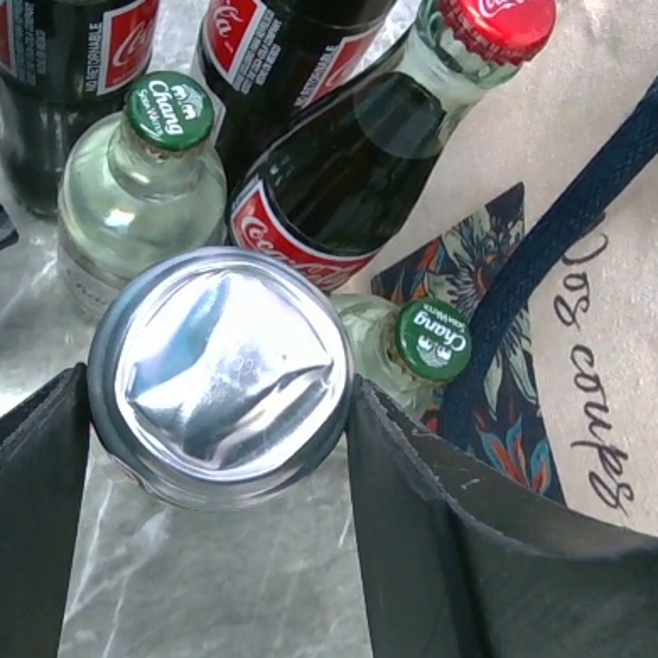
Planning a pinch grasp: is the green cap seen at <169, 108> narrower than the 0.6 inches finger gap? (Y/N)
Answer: N.
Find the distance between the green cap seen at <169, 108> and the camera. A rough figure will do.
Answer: It's roughly 8 inches from the lens.
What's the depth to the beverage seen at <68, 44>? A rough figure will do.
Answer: About 8 inches from the camera.
